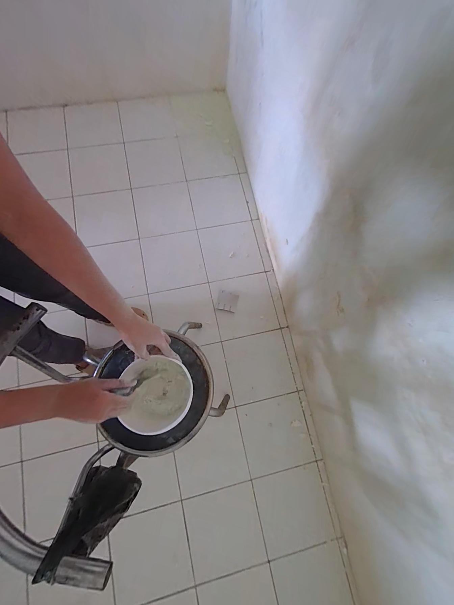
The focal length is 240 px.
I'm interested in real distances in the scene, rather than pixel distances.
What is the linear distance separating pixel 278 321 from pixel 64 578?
1055 mm

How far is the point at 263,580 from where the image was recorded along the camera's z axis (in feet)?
3.520

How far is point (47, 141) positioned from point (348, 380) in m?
2.038

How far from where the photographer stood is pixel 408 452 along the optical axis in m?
0.560

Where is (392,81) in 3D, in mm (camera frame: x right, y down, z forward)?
(443, -594, 636)

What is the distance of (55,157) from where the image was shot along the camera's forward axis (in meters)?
1.335

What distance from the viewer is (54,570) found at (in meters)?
0.369

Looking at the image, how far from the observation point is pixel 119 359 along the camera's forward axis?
2.204ft

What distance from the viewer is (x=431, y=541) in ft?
1.819

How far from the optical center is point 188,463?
1.074 m

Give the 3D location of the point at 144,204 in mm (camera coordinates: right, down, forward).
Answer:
(-508, -606, 1462)

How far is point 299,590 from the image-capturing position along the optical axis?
106.7 cm

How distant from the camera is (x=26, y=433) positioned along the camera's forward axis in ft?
3.378

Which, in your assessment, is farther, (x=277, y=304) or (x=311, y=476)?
(x=311, y=476)

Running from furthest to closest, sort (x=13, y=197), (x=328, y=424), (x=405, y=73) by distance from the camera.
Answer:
(x=328, y=424) > (x=405, y=73) > (x=13, y=197)

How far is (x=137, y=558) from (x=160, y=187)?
187.1 cm

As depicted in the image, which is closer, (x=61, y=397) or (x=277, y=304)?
(x=61, y=397)

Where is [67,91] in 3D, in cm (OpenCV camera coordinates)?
(-99.1, -131.5, 147.4)

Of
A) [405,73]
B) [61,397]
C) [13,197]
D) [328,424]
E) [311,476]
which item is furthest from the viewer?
[311,476]

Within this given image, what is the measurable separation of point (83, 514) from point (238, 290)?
3.190 ft

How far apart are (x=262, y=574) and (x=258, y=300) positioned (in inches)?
49.94

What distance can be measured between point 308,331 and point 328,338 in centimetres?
15.3

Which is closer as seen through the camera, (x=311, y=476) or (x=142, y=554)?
(x=142, y=554)
